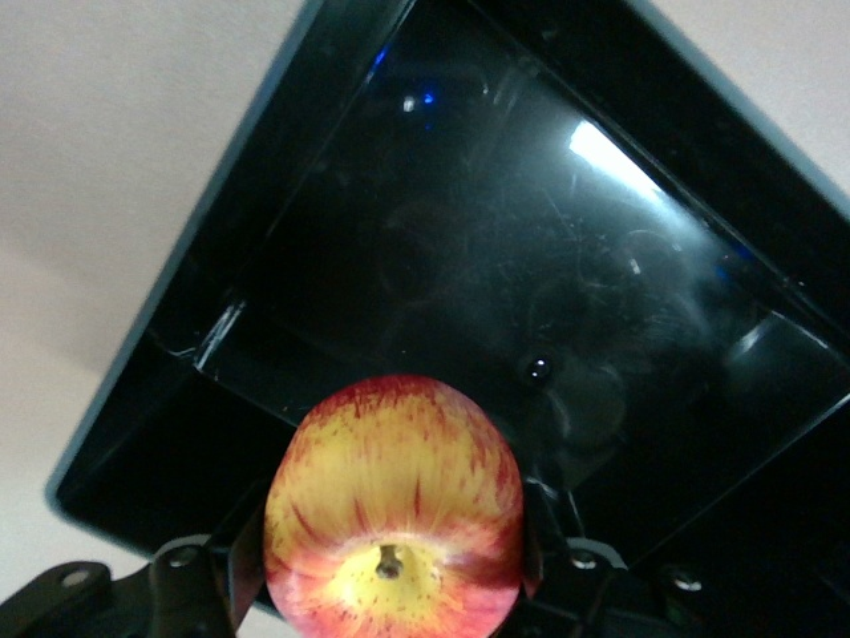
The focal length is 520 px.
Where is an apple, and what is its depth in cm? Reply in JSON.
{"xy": [392, 512], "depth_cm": 12.1}
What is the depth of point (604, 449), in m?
0.296
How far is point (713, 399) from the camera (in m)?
0.280
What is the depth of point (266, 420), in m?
0.282
